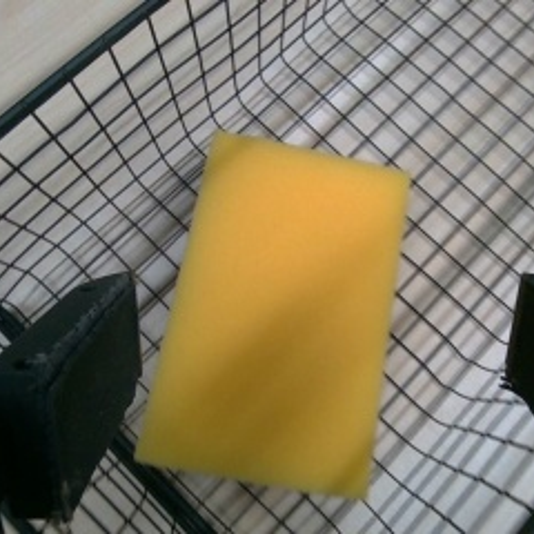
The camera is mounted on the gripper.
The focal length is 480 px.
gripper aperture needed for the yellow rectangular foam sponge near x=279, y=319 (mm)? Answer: About 66 millimeters.
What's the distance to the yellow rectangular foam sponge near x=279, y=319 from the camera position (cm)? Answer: Looks like 14.7 centimeters.
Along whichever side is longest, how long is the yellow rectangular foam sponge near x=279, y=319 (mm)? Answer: That's around 104 millimeters.
